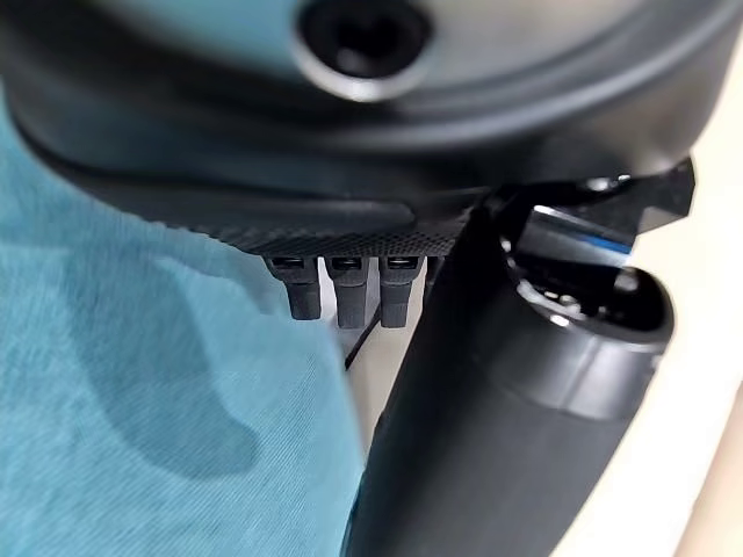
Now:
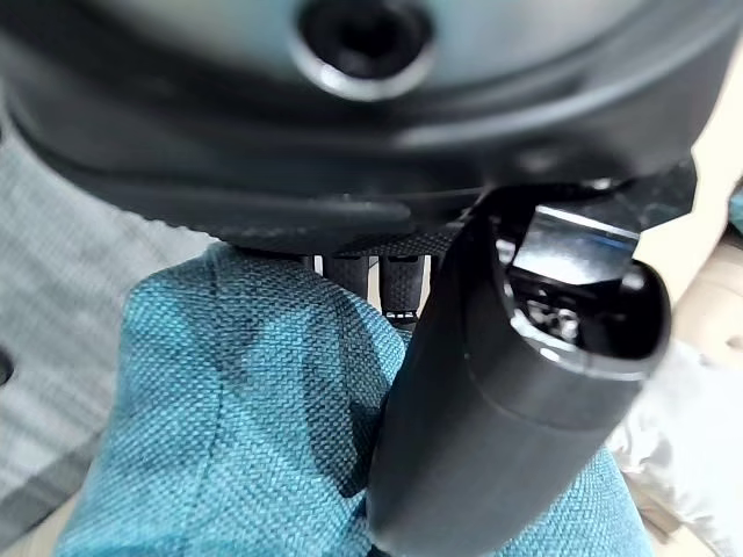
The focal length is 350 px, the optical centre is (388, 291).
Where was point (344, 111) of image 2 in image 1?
on the gripper
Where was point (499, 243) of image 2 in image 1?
moved
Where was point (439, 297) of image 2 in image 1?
on the gripper
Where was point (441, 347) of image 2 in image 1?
on the gripper
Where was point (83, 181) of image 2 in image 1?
on the gripper
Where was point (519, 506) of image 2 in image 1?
moved
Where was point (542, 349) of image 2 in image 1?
moved
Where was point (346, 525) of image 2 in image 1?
out of view
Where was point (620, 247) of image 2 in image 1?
on the gripper
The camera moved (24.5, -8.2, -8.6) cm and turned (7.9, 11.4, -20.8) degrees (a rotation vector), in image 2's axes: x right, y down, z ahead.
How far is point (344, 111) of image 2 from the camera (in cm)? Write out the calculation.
Same point in image 1: it moves with the camera, so can't triangulate
Depth by eye ≈ 4.5 cm
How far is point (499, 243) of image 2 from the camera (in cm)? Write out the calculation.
Same point in image 1: it moved, so can't triangulate
Depth by eye ≈ 6.0 cm
